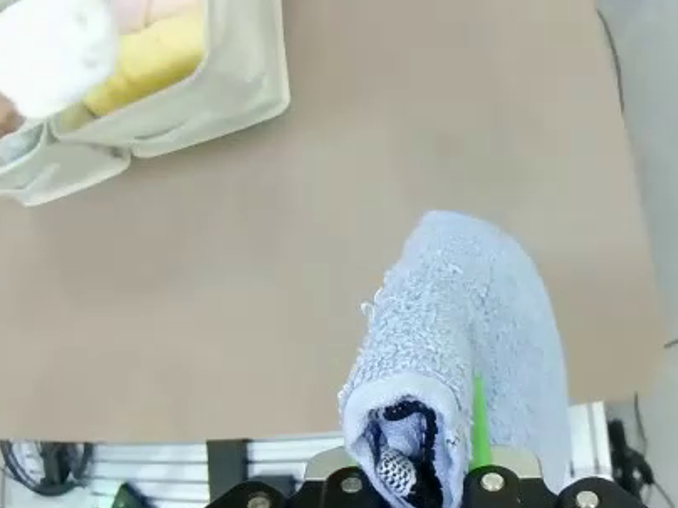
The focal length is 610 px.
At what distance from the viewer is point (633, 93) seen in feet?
4.230

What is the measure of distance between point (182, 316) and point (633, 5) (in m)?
1.276

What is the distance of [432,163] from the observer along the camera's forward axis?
570mm

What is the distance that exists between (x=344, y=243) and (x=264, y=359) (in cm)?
15.2

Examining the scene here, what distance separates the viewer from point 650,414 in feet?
4.120

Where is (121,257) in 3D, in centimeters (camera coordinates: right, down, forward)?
(-26.8, 0.4, 72.0)

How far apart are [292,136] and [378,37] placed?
135 millimetres

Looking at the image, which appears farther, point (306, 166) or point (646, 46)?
point (646, 46)

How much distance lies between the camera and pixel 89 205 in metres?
0.746

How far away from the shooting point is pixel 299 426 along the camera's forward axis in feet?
2.033

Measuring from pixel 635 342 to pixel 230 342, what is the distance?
0.413m

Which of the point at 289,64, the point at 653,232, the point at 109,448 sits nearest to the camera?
the point at 289,64

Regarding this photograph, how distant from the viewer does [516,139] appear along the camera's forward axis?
539 millimetres

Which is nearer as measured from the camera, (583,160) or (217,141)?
(583,160)

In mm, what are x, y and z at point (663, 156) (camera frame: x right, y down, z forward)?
(746, -228, 1260)

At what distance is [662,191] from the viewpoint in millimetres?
1260

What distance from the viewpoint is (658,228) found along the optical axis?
4.141 feet

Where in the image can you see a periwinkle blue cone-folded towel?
[458,319]
